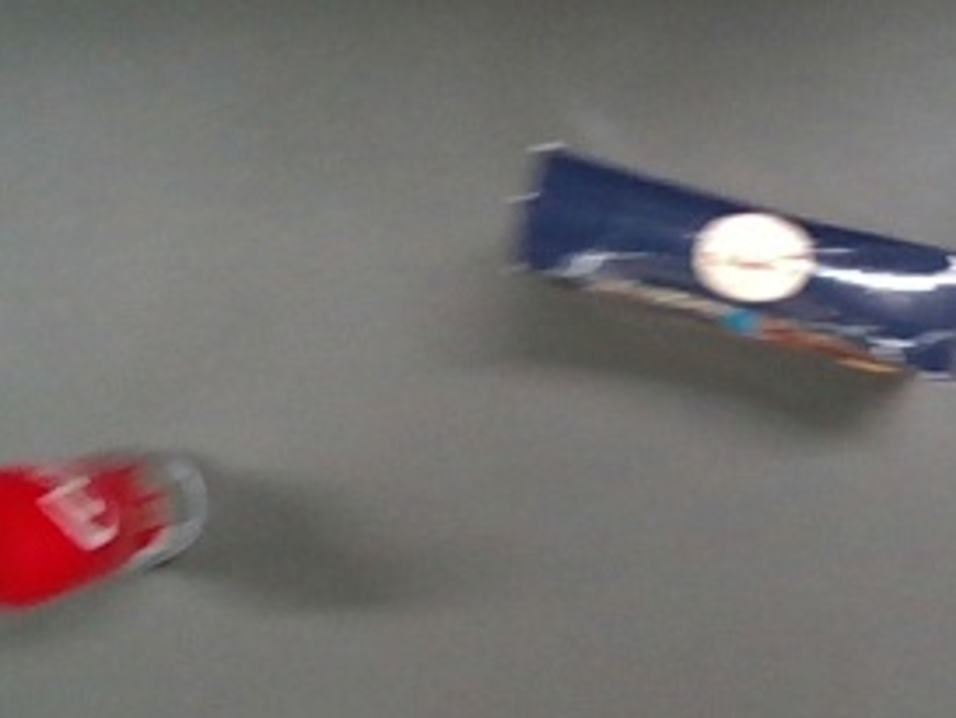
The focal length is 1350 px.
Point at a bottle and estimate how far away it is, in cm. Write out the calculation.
Position in the image: (26, 534)
Edge pixels: (10, 467), (25, 603)
Apparent span = sqrt((25 - 10)**2 + (603 - 467)**2) = 137 px
True span ~ 4.9 cm
Depth = focal length * true span / apparent span = 1350 * 4.9 / 137 = 48.3 cm
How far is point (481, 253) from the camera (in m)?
0.57
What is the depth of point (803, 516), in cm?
57.7
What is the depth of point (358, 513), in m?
0.59
